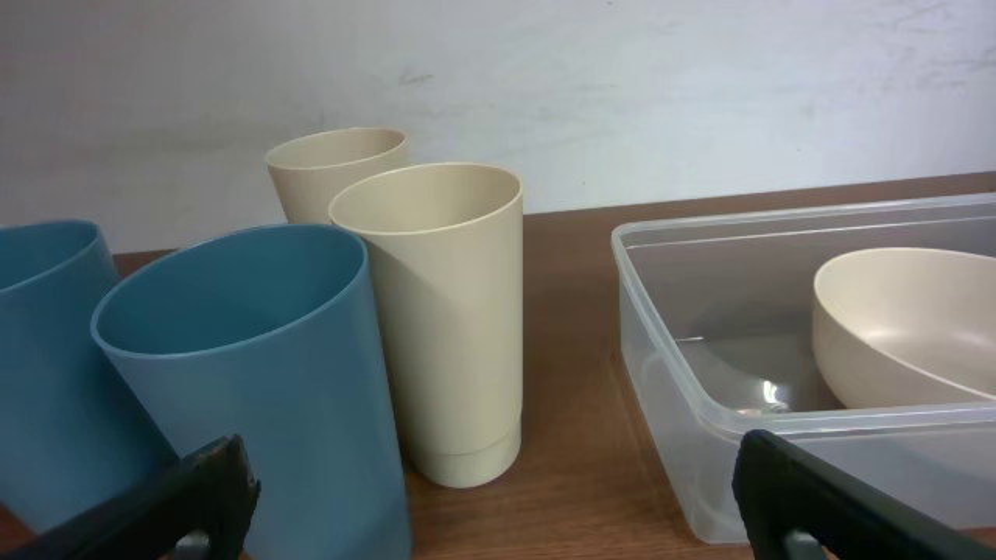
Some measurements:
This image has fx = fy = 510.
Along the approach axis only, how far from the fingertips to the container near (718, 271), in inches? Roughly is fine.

10 inches

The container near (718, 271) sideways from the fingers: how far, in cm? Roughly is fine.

right: 16 centimetres

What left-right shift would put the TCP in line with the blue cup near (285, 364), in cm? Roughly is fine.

left: 7 centimetres

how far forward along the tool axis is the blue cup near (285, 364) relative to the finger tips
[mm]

66 millimetres

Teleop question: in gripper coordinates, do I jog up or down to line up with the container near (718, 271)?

down

